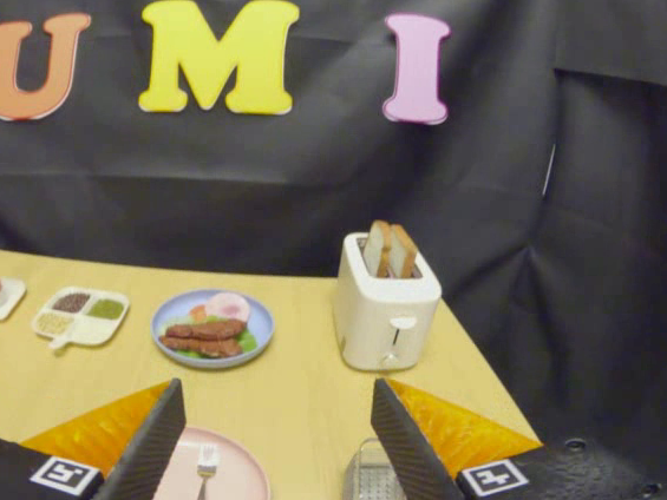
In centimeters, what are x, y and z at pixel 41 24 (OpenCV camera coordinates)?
(-65.4, -58.3, 51.1)

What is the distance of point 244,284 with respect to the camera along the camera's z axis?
2.446ft

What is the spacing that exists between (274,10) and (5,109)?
692mm

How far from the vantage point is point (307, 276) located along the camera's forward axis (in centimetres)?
93.9

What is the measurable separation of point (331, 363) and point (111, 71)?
79.7cm

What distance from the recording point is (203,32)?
64.0 centimetres

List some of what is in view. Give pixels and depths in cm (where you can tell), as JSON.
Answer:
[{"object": "divided condiment dish", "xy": [82, 315], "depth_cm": 52.8}, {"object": "white toaster", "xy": [386, 316], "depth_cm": 50.6}, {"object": "pink plate", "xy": [236, 497], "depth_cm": 31.3}, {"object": "wire cutlery holder", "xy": [370, 484]}]

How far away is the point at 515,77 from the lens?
786mm

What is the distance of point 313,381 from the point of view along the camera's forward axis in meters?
0.530

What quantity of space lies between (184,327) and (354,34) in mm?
754

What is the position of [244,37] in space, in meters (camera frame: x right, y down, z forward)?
(-0.177, -0.513, 0.666)

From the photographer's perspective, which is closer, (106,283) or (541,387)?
(106,283)

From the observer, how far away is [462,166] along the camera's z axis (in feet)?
2.946

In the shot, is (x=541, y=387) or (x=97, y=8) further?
(x=541, y=387)

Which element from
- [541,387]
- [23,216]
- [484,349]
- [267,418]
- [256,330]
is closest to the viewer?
[267,418]

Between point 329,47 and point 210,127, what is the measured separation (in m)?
0.331

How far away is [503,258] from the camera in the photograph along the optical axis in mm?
1002

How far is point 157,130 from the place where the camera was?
71.2cm
